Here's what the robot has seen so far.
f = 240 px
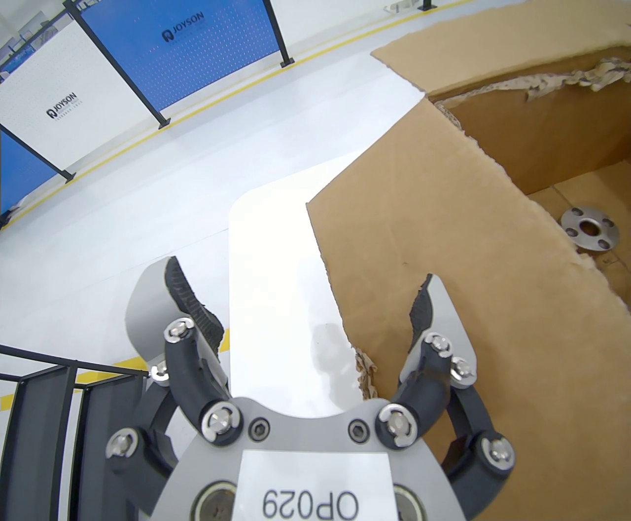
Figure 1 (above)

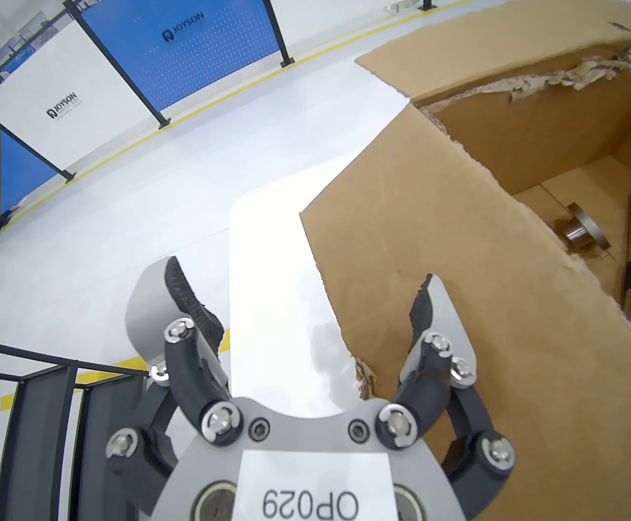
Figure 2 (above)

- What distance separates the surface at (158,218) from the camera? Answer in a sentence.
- It's roughly 63.8 inches from the lens.
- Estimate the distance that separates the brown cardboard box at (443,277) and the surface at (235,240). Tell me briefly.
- 12.2 inches or so.
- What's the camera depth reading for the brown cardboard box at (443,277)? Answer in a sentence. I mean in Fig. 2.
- It's about 4.7 inches away.
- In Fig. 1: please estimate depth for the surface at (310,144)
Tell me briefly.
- About 59.8 inches from the camera.
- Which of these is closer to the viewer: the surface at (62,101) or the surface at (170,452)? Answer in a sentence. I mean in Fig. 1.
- The surface at (170,452) is closest.
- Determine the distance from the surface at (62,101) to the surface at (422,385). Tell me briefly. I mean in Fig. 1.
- Looks like 135.9 inches.
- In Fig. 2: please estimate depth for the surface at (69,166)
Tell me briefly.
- 97.6 inches from the camera.
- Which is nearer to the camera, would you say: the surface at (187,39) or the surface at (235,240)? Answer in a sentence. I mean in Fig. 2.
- The surface at (235,240) is the nearer one.
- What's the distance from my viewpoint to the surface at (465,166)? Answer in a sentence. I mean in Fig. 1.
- The camera is 5.0 inches from the surface at (465,166).
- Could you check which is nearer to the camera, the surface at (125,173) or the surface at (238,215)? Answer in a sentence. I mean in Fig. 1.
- The surface at (238,215) is closest.
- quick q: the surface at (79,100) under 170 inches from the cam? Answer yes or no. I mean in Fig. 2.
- yes
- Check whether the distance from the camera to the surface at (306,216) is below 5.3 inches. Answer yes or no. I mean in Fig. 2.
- no
